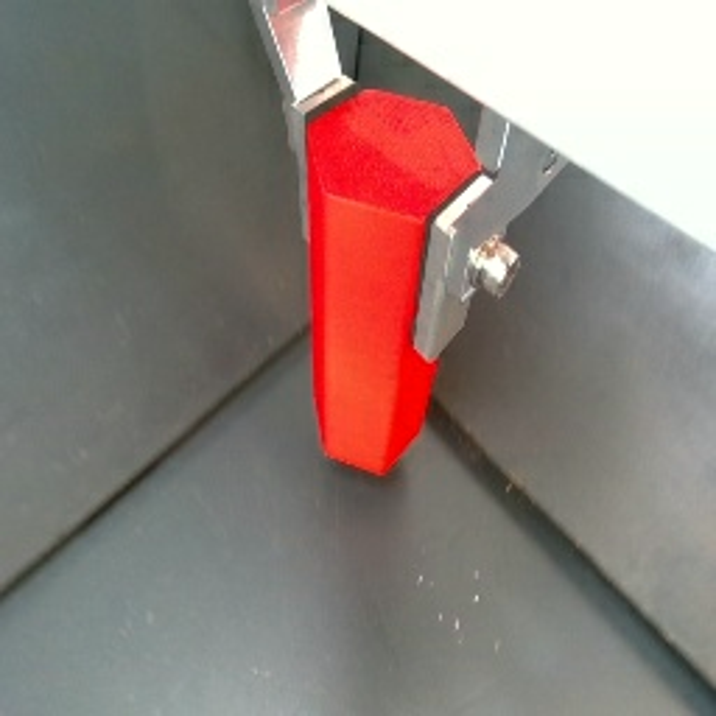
Prompt: How much distance separates the camera from the surface at (334, 88)? Answer in inches.
Response: 5.3 inches.

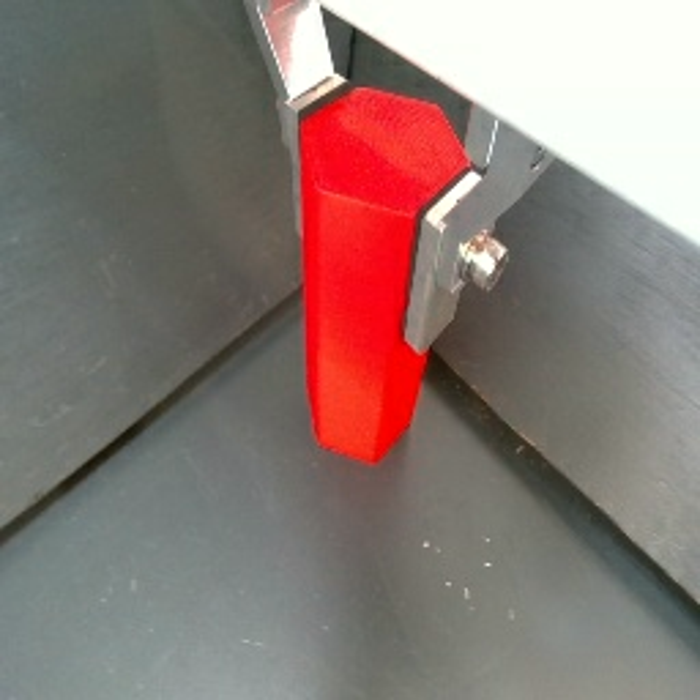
Prompt: How much distance separates the camera from the surface at (693, 293)? Answer in inches.
Response: 6.2 inches.

